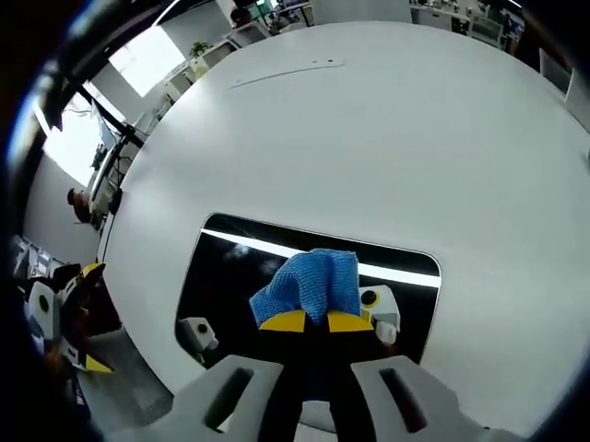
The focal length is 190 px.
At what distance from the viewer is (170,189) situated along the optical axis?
0.888ft

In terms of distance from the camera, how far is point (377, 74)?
23.2cm

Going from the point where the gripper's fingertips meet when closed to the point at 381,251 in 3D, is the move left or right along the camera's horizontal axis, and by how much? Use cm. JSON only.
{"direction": "right", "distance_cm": 4.3}

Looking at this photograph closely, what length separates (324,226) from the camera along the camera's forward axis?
0.16 metres

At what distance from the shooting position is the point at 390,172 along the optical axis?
0.530 feet

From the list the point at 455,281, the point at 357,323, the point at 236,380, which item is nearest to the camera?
the point at 236,380

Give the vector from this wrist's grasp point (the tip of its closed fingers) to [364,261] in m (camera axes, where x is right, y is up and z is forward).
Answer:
(0.031, 0.028, 0.007)

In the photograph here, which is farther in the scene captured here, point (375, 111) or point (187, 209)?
point (187, 209)

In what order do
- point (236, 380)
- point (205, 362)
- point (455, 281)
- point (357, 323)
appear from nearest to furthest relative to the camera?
1. point (236, 380)
2. point (357, 323)
3. point (455, 281)
4. point (205, 362)

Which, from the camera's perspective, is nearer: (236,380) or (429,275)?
(236,380)

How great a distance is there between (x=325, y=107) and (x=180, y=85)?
4914mm

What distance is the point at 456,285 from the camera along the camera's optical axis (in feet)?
0.36

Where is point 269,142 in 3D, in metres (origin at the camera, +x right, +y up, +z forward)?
(-0.047, 0.104, 0.226)

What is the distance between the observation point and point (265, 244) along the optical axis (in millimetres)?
166

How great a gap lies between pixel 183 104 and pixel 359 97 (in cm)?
64.4

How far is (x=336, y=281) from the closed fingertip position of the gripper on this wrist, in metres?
0.03

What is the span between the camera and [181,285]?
18.6cm

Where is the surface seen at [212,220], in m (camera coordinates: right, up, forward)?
(-0.105, 0.005, 0.198)

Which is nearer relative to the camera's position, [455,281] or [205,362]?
[455,281]

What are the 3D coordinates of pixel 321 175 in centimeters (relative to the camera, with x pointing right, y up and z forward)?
(1.4, 4.8, 18.2)

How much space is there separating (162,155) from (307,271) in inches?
18.51

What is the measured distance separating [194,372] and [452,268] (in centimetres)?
27.2

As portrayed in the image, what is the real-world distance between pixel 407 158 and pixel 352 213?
0.08m

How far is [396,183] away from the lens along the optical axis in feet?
0.51

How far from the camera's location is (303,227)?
166mm

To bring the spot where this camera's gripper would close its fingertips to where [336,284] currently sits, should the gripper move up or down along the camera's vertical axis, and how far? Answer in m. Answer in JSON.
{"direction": "up", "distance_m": 0.020}

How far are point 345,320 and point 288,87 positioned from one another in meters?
0.35
